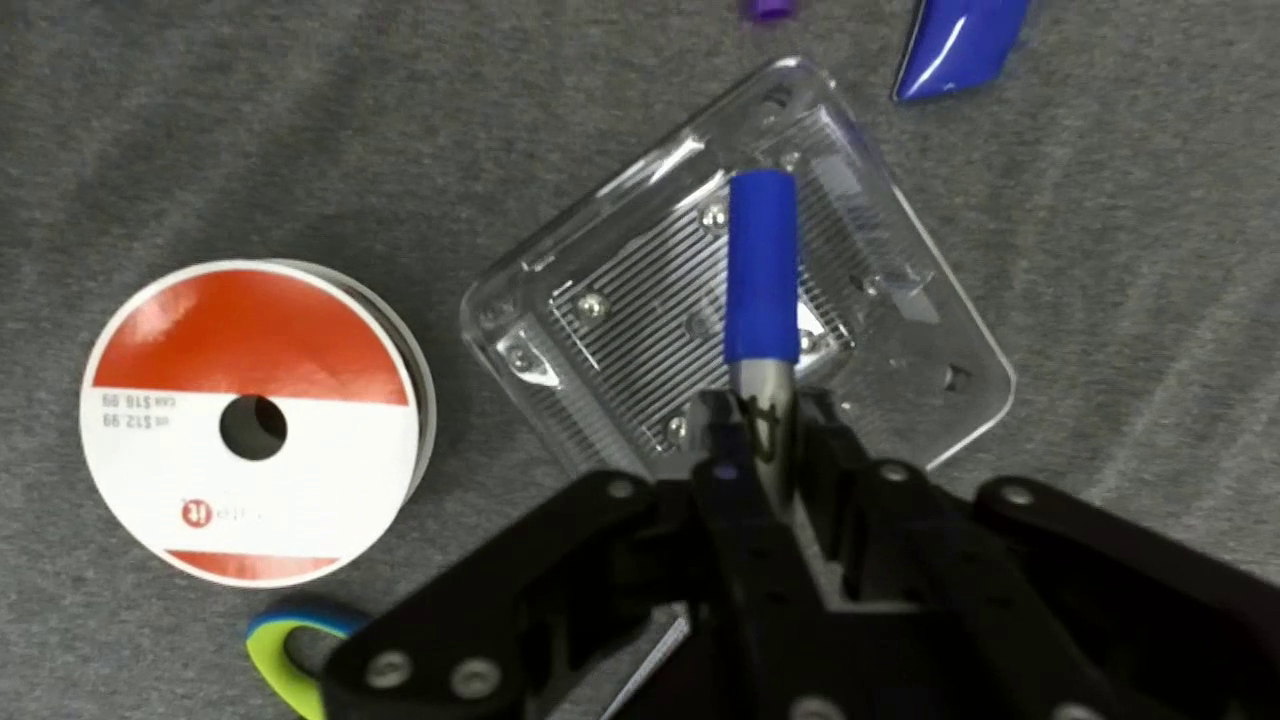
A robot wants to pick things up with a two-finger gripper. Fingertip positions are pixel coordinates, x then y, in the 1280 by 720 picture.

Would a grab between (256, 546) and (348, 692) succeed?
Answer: No

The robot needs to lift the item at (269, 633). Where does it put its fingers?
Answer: [[225, 644], [382, 595]]

